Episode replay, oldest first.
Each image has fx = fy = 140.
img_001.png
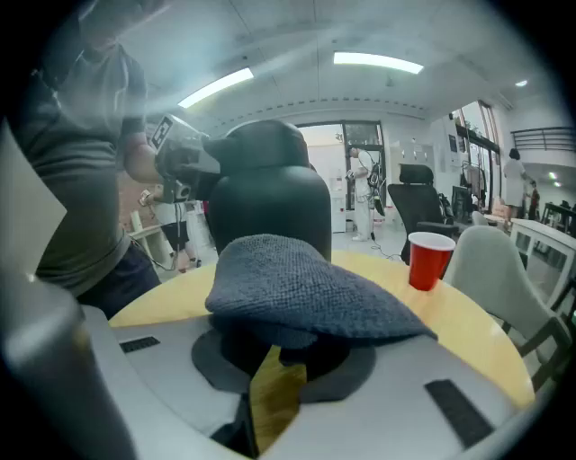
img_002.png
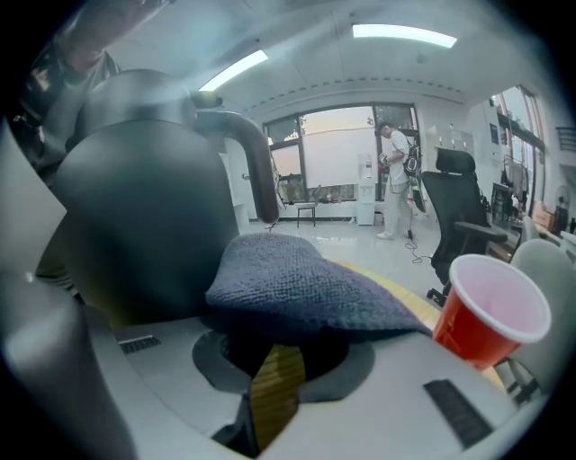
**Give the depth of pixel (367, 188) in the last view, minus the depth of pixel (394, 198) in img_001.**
1.39 m

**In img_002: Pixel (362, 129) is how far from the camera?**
2.26 m

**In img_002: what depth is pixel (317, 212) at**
3.05 m

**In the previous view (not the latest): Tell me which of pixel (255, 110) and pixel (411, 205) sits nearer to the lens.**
Pixel (411, 205)

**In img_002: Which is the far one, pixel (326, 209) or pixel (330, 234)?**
Pixel (326, 209)

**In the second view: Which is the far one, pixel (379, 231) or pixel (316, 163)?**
Pixel (316, 163)

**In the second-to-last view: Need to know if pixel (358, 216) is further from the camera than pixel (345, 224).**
Nope

